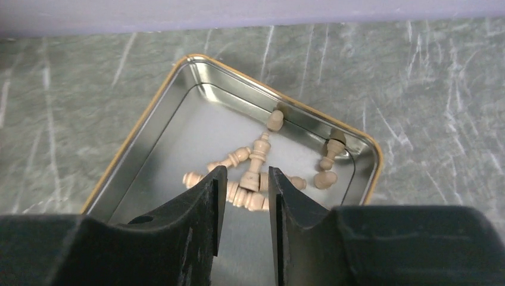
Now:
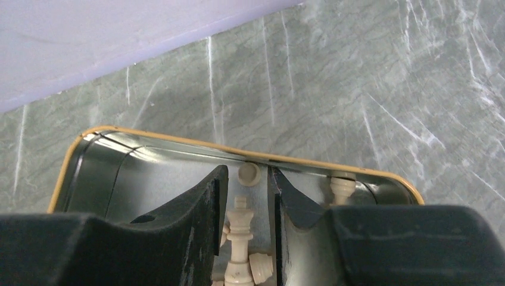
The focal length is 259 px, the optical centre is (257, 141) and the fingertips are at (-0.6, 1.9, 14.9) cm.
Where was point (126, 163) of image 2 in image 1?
[189, 94]
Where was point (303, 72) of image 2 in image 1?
[330, 69]
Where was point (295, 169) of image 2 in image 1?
[305, 128]
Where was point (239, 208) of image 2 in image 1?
[263, 138]
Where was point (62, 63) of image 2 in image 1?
[171, 12]
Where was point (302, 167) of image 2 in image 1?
[313, 126]
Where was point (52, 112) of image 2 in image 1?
[151, 43]
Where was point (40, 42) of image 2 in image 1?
out of view
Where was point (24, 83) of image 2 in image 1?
[140, 17]
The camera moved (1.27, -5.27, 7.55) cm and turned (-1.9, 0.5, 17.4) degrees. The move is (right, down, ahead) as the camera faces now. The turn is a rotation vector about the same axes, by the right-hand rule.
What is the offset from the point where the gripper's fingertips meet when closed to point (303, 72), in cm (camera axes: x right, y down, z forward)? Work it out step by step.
In image 1: (330, 69)
Lens distortion: small
Without the rotation = (330, 69) rotated by (1.9, -0.5, -17.4) degrees = (302, 41)
Parallax in y = 41 − 72 = -31 px
Pixels from centre = 41 − 141 = -100 px
Depth = (focal length × move down − pixels from centre × move ahead) / parallax = (259 × (-5.27) − (-100) × 7.55) / (-31) = (-1364.93 − (-755)) / (-31) = -609.93 / (-31) = 19.7 cm
Right of the camera = (x − centre x) × depth / focal length = (303 − 257) × 19.7 / 259 = 3.5 cm
Down from the camera = (y − centre y) × depth / focal length = (72 − 141) × 19.7 / 259 = -5.2 cm
From the fingertips = (right, down, depth) − fingertips = (3.5, -5.2, 19.7) − (-0.6, 1.9, 14.9) = (4.1, -7.1, 4.8) cm
Between the fingers? no
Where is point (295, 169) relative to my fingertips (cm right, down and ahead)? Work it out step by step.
In image 1: (305, 128)
Lens distortion: small
Without the rotation = (305, 128) rotated by (1.9, -0.5, -17.4) degrees = (295, 106)
Parallax in y = 106 − 169 = -63 px
Pixels from centre = 106 − 141 = -35 px
Depth = (focal length × move down − pixels from centre × move ahead) / parallax = (259 × (-5.27) − (-35) × 7.55) / (-63) = (-1364.93 − (-264.25)) / (-63) = -1100.68 / (-63) = 17.5 cm
Right of the camera = (x − centre x) × depth / focal length = (295 − 257) × 17.5 / 259 = 2.6 cm
Down from the camera = (y − centre y) × depth / focal length = (169 − 141) × 17.5 / 259 = 1.9 cm
From the fingertips = (right, down, depth) − fingertips = (2.6, 1.9, 17.5) − (-0.6, 1.9, 14.9) = (3.2, 0.0, 2.6) cm
Between the fingers? no
